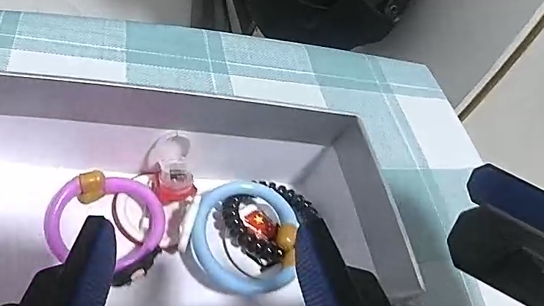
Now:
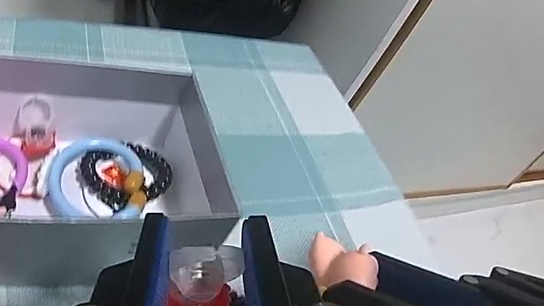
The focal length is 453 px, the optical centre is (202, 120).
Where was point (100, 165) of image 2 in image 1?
[243, 211]
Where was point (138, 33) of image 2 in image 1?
[262, 45]
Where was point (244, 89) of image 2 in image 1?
[374, 114]
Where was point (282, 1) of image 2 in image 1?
[392, 10]
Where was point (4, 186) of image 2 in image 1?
[135, 237]
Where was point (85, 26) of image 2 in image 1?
[204, 36]
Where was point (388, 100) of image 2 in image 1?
[487, 120]
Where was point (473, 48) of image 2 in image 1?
out of view
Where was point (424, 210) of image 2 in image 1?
hidden
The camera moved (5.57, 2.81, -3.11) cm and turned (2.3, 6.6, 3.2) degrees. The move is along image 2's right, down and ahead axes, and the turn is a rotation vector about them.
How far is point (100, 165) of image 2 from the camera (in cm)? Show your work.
In image 1: (243, 211)
Lens distortion: small
Corrected for the turn = (243, 211) rotated by (-2.3, -6.6, -3.2) degrees = (196, 229)
Shift in x = 196 − 100 = 96 px
Pixels from centre = 196 − 202 = -6 px
Depth = (focal length × move right − pixels from centre × move ahead) ÷ shift = (453 × 5.57 − (-6) × (-3.11)) ÷ 96 = (2523.21 − 18.66) ÷ 96 = 2504.55 ÷ 96 = 26.1 cm
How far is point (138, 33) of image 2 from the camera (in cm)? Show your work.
In image 1: (262, 45)
Lens distortion: small
Corrected for the turn = (262, 45) rotated by (-2.3, -6.6, -3.2) degrees = (206, 62)
Shift in x = 206 − 138 = 68 px
Pixels from centre = 206 − 202 = 4 px
Depth = (focal length × move right − pixels from centre × move ahead) ÷ shift = (453 × 5.57 − 4 × (-3.11)) ÷ 68 = (2523.21 − (-12.44)) ÷ 68 = 2535.65 ÷ 68 = 37.3 cm
